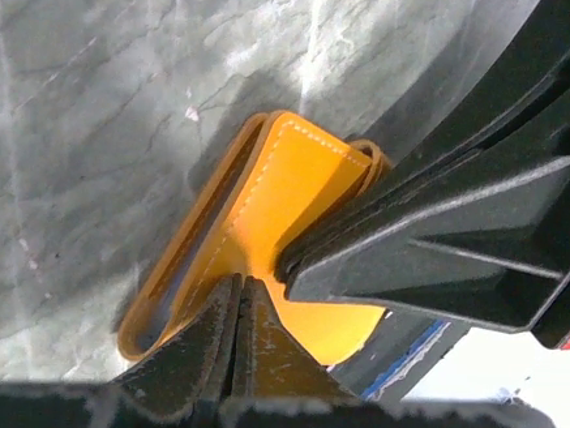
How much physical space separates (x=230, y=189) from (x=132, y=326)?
4.6 cm

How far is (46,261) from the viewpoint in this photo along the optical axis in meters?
0.125

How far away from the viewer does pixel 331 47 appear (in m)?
0.154

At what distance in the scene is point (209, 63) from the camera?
0.128m

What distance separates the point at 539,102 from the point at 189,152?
0.097 m

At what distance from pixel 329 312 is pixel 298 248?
0.130ft

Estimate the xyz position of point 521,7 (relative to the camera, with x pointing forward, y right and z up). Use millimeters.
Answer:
(215, 89, 78)

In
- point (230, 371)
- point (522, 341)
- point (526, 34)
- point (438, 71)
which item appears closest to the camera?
point (230, 371)

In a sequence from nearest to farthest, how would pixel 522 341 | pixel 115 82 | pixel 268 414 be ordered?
pixel 268 414 < pixel 115 82 < pixel 522 341

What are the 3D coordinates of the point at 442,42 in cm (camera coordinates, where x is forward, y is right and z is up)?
(19.1, 5.3, 5.8)

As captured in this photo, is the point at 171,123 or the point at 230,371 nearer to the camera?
the point at 230,371

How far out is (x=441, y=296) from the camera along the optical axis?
0.178m

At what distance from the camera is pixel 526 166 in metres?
0.147

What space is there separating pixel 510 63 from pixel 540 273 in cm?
6.2

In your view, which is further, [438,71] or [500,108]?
[438,71]

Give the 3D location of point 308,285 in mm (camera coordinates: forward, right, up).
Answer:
(161, 7, -20)

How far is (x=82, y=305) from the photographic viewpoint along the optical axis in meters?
0.139

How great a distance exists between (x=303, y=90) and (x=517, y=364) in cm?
58.2

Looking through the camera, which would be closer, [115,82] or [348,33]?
[115,82]

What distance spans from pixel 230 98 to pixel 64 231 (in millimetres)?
50

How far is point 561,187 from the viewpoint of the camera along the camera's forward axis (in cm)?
16.4

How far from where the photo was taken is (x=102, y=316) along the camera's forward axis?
146 millimetres

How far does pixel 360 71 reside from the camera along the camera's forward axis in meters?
0.168
